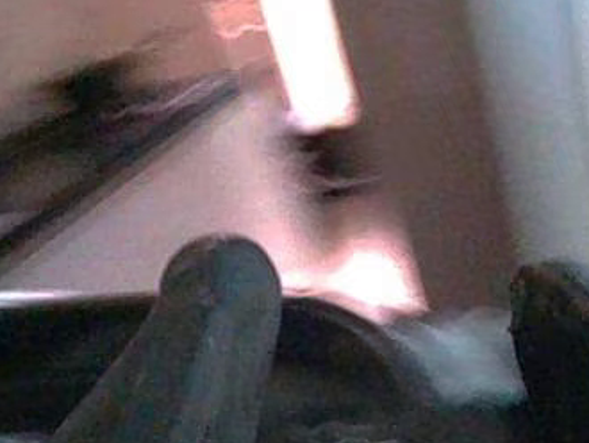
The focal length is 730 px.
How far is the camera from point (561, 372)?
0.08 metres

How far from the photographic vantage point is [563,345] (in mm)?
82

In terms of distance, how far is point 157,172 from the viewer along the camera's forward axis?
88.5cm

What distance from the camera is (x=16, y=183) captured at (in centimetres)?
86.6

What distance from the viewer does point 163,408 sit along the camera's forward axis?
6.5 cm

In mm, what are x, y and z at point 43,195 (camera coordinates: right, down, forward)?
(-287, -30, 850)

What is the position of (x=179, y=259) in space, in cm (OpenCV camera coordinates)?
(-1.4, 0.5, 9.2)

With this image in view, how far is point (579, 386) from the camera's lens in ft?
0.25

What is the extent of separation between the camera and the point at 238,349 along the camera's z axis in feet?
0.25

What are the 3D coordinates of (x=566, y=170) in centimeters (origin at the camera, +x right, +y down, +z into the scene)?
(13.5, -2.5, 35.2)

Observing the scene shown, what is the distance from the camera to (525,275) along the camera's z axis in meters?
0.10

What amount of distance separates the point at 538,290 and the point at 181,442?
50 mm

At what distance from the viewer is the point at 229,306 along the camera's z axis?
0.262ft
